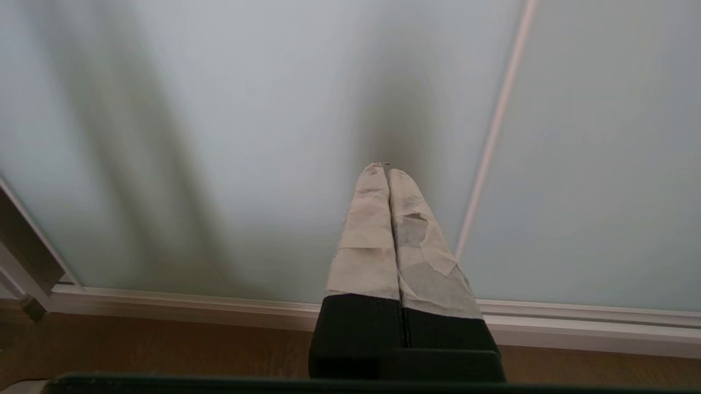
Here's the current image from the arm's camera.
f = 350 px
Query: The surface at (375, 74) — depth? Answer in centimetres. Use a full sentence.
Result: From where the picture was taken, the surface at (375, 74) is about 43.7 cm away.
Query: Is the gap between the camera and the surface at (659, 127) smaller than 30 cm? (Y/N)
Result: N
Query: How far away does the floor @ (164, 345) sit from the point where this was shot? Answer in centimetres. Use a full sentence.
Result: The floor @ (164, 345) lies at roughly 71.1 cm from the camera.
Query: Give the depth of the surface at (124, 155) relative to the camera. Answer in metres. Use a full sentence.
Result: Looking through the camera, the surface at (124, 155) is about 0.547 m away.
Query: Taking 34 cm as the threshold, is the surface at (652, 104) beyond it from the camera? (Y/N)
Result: Y
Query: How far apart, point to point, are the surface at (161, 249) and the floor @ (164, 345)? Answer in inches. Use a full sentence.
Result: The surface at (161, 249) and the floor @ (164, 345) sit about 7.8 in from each other.
